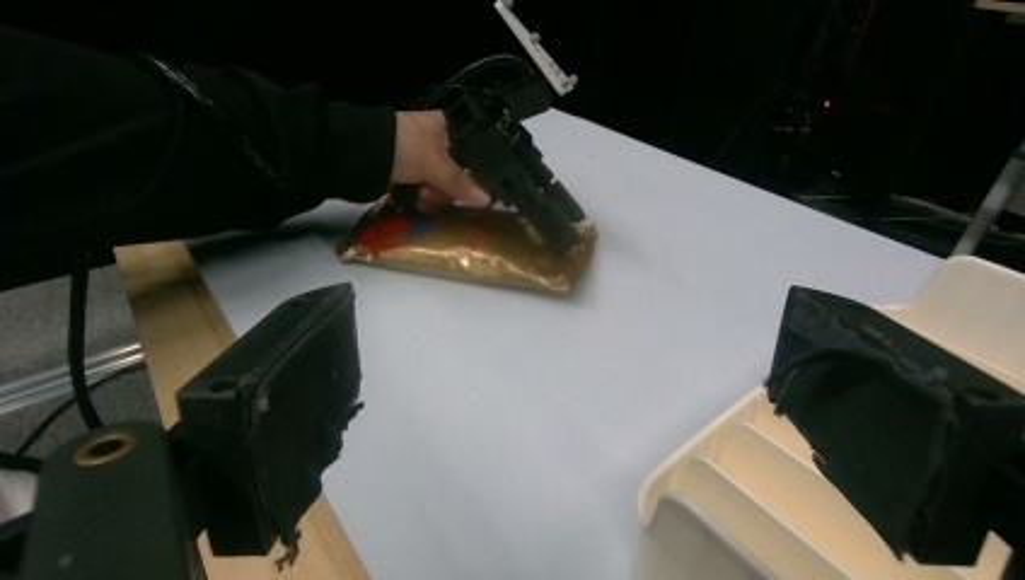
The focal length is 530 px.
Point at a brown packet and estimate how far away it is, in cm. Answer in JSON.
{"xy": [467, 245], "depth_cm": 39.9}
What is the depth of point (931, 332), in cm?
28.8
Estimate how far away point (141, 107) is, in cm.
31.1
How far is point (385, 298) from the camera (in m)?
0.384
